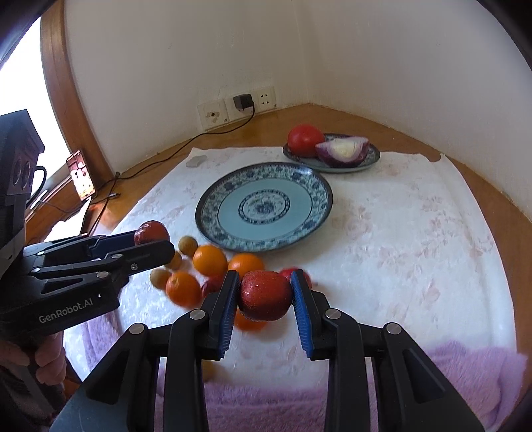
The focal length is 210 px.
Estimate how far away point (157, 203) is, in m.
0.33
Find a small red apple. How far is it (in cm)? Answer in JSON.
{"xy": [265, 291], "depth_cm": 10.0}
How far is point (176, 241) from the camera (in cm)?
25.1
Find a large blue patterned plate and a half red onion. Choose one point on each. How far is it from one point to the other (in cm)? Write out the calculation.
Large blue patterned plate: pixel (261, 207), depth ≈ 26.3 cm
Half red onion: pixel (348, 152), depth ≈ 25.5 cm
Gap in the image plane ≈ 14.2 cm
Depth gap = 26.3 - 25.5 = 0.8 cm
Total distance = sqrt(gap in the image plane^2 + depth gap^2) = sqrt(14.2^2 + 0.8^2) = 14.2 cm
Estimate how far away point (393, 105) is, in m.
0.40
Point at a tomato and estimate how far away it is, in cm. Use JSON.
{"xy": [303, 138], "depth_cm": 31.5}
